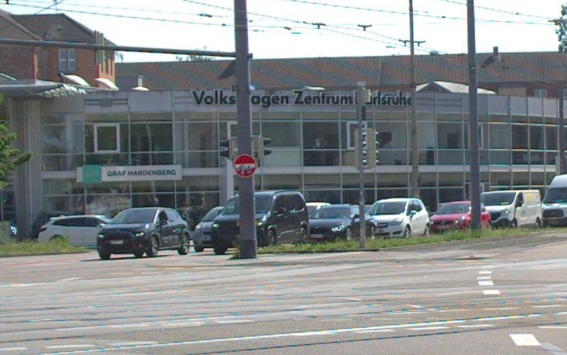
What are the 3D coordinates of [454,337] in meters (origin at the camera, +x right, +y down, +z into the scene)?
(1.83, 1.69, 22.62)

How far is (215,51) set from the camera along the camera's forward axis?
56397mm

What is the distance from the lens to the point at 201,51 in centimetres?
5636

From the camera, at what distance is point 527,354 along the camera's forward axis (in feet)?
67.2

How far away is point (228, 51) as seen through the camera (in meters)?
56.2

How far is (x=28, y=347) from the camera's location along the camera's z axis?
885 inches

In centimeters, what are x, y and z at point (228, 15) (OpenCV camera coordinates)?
(-134, -393, 5210)

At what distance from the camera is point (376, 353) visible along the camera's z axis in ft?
68.1

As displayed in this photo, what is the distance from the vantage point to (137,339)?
23490mm

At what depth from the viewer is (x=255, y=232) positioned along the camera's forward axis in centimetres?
6260

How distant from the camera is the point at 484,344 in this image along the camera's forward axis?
71.3ft
